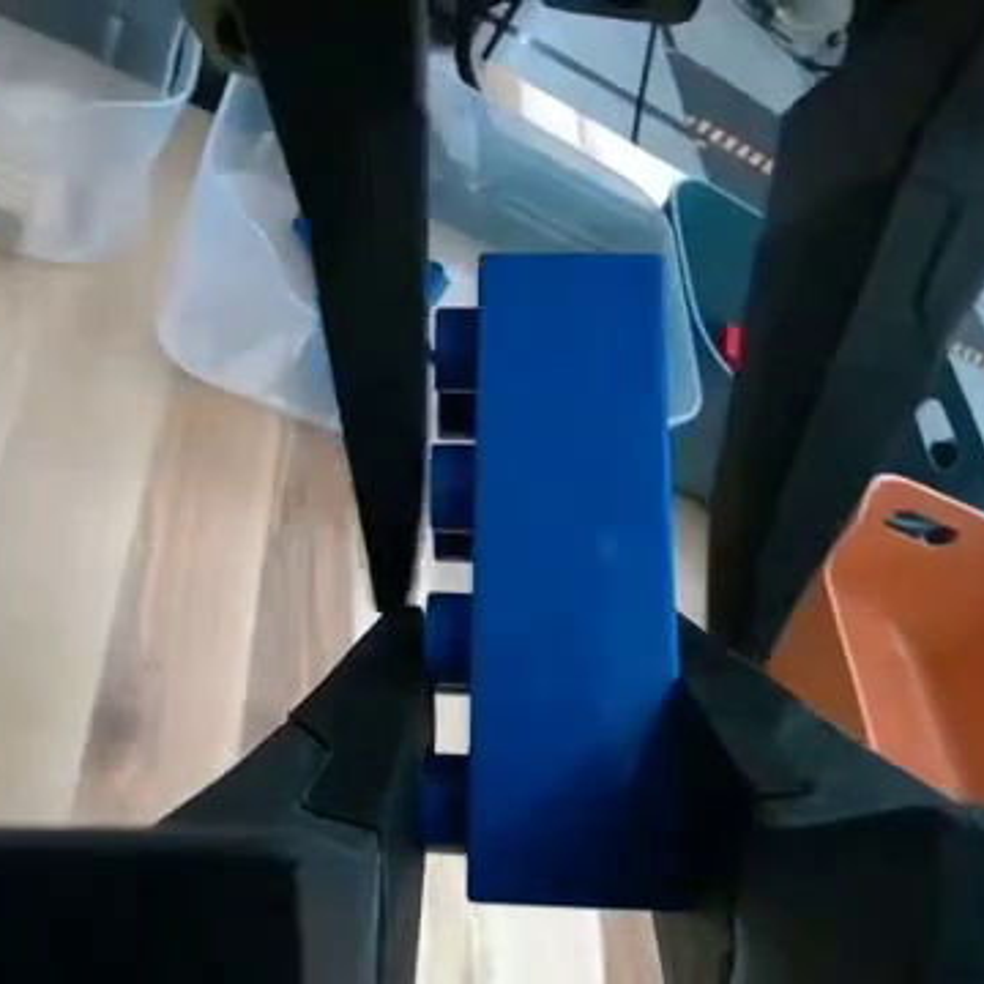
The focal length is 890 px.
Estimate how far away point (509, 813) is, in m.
0.081
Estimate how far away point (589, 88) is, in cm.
272.1
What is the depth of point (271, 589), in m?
0.295
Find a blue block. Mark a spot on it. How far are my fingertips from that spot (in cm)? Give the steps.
Where the fingertips would meet: at (505, 652), depth ~ 10.9 cm
Blue block: at (578, 829), depth ~ 8.0 cm
Forward = object depth - fingertip depth = 8.0 - 10.9 = -2.9 cm
Right of the fingertips ~ 0.4 cm
Down from the fingertips ~ 1.1 cm
Distance = sqrt(forward**2 + right**2 + down**2) = sqrt((-2.9)**2 + 0.4**2 + 1.1**2) = 3.1 cm
